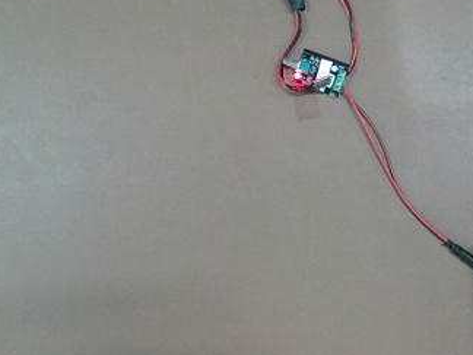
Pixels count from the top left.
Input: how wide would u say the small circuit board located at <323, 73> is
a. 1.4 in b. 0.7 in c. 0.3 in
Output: a.
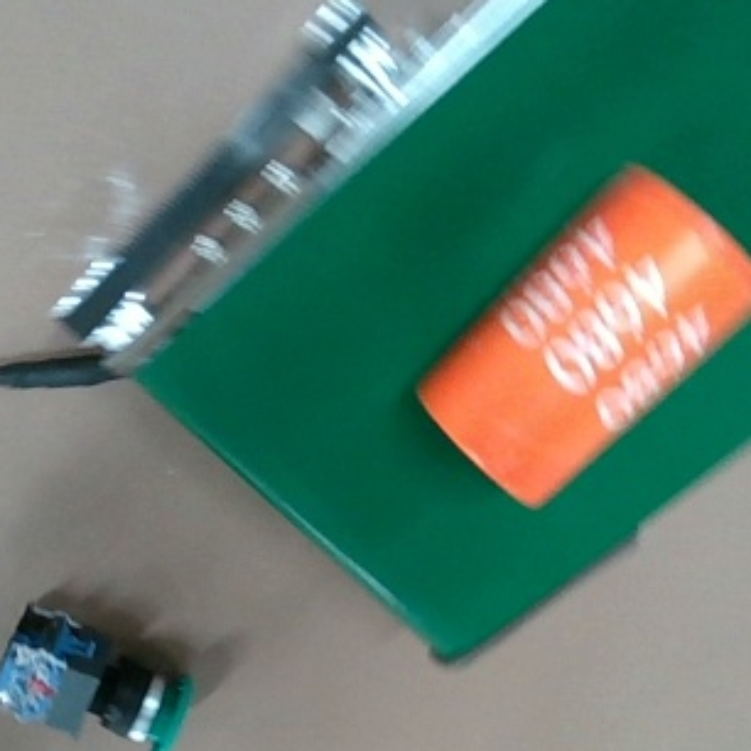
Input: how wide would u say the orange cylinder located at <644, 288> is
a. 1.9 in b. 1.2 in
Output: a.
